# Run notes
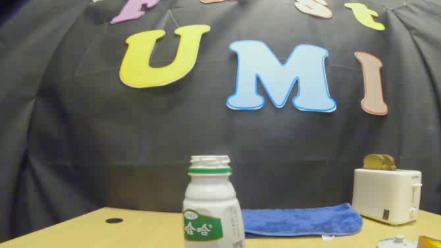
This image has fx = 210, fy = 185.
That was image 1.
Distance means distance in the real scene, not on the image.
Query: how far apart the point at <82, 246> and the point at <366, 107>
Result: 101.3 cm.
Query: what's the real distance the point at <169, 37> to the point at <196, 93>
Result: 34.8 cm.
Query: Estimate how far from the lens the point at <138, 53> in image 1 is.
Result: 80.4 cm.
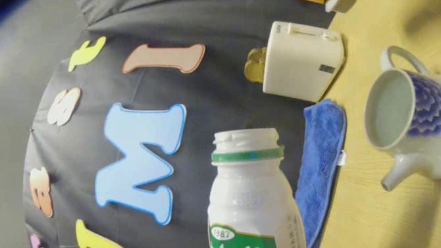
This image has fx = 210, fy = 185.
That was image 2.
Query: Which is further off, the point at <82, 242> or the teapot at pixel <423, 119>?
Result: The point at <82, 242>.
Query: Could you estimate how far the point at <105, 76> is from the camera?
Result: 78.1 cm.
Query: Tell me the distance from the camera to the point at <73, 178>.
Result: 67.7 cm.
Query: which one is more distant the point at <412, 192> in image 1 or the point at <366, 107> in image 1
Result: The point at <366, 107> in image 1.
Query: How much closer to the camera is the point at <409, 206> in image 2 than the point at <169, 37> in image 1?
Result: 70.0 cm.
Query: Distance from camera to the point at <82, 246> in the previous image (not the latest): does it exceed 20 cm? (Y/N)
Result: Y.
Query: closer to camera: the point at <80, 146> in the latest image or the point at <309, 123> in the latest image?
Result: The point at <309, 123> in the latest image.
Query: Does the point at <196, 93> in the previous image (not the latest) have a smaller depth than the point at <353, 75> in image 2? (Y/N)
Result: N.
